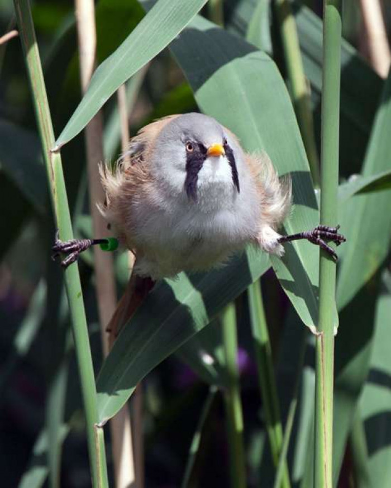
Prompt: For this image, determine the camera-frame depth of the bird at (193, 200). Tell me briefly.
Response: 36.0 cm.

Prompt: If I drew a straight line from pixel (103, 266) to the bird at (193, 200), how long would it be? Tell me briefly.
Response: Approximately 5.0 cm.

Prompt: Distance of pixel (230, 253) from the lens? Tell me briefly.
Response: Maybe 37.0 cm.

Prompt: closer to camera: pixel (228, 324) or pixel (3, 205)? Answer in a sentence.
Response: Pixel (228, 324) is nearer the lens.

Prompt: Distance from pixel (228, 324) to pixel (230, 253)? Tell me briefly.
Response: Around 3.1 cm, point to point.

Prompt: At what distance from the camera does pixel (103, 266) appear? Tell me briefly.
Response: Roughly 39.5 cm from the viewpoint.

